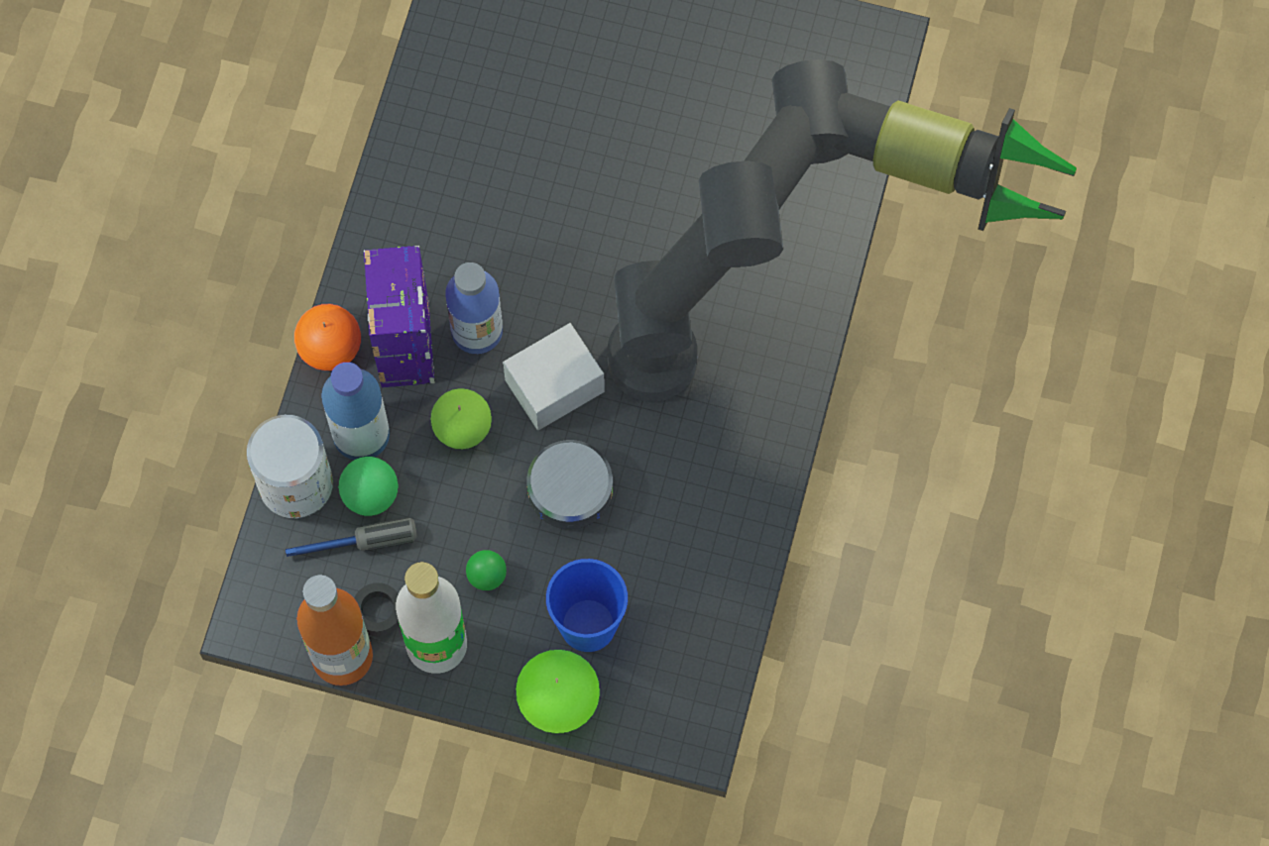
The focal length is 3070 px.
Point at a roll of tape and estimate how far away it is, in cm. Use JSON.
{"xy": [375, 592], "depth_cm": 302.1}
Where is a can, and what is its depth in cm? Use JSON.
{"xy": [569, 484], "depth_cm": 303.5}
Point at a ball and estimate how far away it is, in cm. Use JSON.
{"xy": [486, 570], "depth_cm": 300.2}
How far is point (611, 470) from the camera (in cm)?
304.5
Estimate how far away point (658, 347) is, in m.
2.972
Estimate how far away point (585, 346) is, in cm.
306.2
